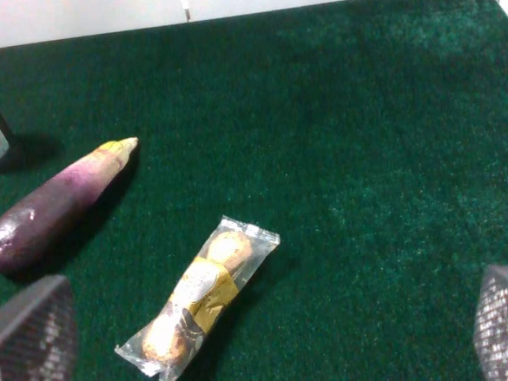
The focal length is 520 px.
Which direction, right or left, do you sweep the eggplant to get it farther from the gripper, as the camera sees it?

left

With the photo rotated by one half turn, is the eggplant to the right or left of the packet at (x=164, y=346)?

right

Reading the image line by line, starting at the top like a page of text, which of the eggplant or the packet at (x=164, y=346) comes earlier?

the eggplant

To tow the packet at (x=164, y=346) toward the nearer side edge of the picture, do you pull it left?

yes

